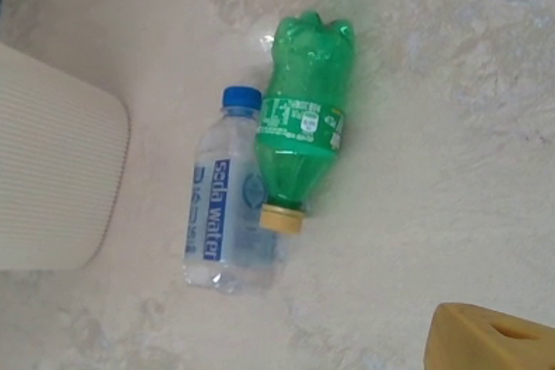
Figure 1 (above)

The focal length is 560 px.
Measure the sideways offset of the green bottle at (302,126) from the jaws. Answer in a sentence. I'd say 65 mm right.
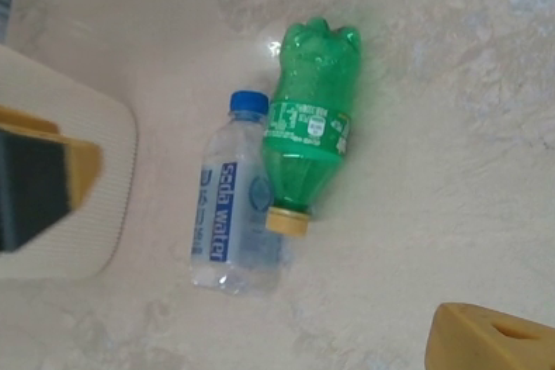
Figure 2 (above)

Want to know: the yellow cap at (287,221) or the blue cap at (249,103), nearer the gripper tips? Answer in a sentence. The yellow cap is the nearer one.
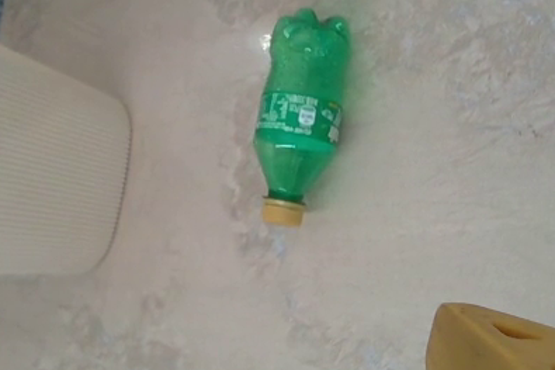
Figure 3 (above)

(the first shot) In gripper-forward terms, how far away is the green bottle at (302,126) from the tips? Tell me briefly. Estimated 275 mm.
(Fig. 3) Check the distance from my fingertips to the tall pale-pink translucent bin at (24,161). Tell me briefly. approx 437 mm
